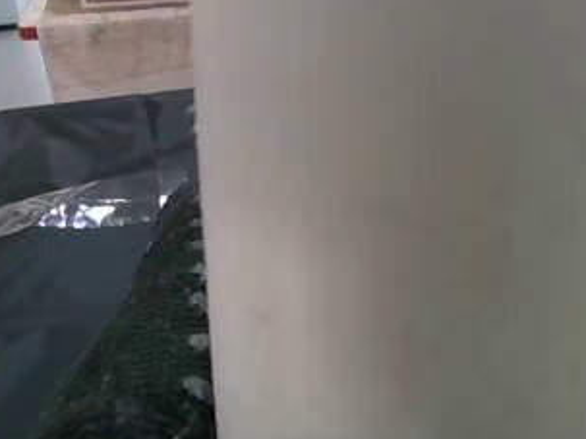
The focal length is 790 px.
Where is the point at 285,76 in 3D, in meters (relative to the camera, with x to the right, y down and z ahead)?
(0.000, -0.010, 0.055)

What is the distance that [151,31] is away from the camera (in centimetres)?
100.5

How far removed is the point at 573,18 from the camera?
0.049m

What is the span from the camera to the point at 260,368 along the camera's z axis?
6.2cm

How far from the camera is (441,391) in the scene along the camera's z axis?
0.060 m

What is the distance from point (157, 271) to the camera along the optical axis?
0.076 m

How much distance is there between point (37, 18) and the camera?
1001 mm

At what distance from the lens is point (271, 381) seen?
0.202 feet

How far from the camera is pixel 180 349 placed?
6.7cm

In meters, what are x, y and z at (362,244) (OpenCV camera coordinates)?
(0.005, 0.002, 0.058)

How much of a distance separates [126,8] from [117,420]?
3.320 feet

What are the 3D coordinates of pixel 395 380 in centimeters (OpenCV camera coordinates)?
(0.8, 1.2, 6.0)

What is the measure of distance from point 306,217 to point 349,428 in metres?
0.016

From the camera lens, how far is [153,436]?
6.3cm
